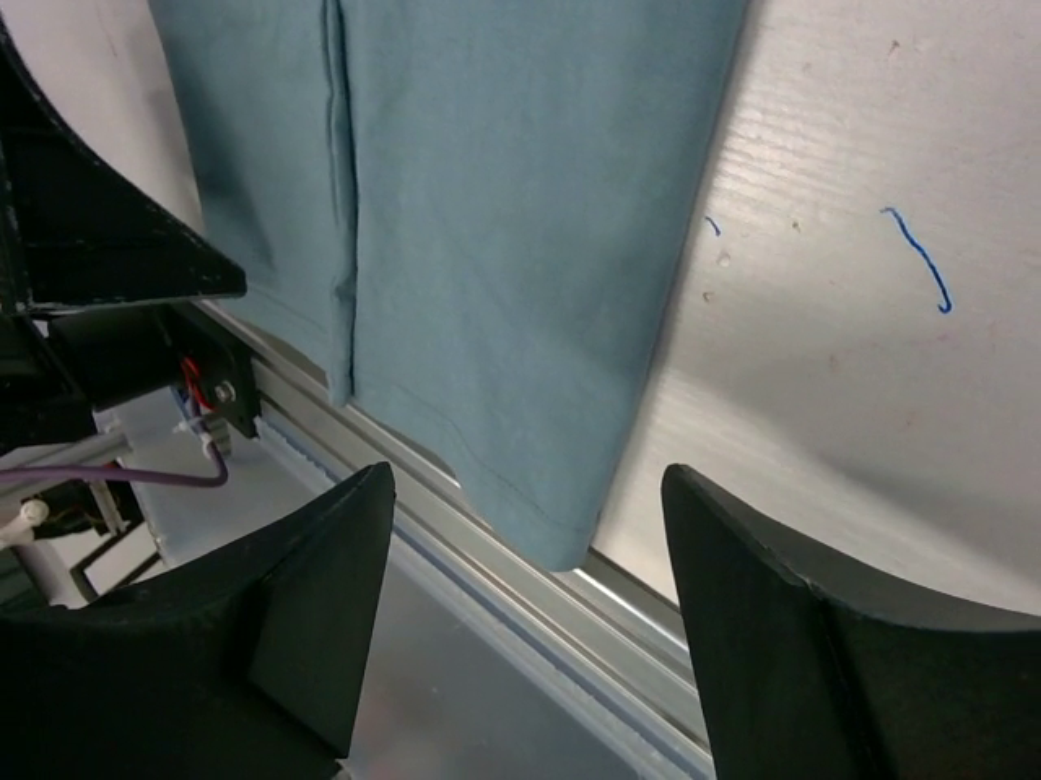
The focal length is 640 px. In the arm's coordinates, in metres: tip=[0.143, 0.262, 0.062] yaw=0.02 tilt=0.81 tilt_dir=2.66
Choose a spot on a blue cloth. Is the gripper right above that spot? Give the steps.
Blue cloth: at (529, 137)
Where the gripper would land: (653, 395)
Gap right in the picture ≈ -0.043 m
Gap up in the picture ≈ 0.066 m
Picture right, in the arm's axes = (cos(yaw), sin(yaw)) = (cos(0.02), sin(0.02)) = (1.000, 0.020)
Picture up, in the arm's axes = (-sin(yaw), cos(yaw)) = (-0.020, 1.000)
Move = gap right × picture right + gap up × picture up = -0.043 × (1.000, 0.020) + 0.066 × (-0.020, 1.000) = (-0.044, 0.065) m
New position = tip + move = (0.143, 0.262) + (-0.044, 0.065) = (0.099, 0.327) m
Distance to move = √((-0.044)² + 0.065²) = 0.078 m
Lined up (within 0.02 m)? 0.078 ≥ 0.02, so no
